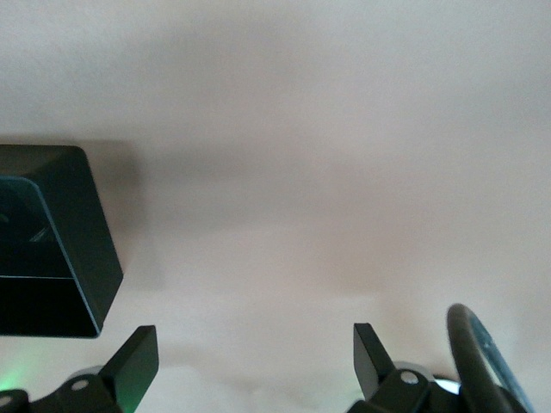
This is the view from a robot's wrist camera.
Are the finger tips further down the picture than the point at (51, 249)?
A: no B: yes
B: yes
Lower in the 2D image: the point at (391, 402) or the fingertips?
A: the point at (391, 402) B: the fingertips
A: the point at (391, 402)
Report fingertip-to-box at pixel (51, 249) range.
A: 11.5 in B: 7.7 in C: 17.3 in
C: 17.3 in
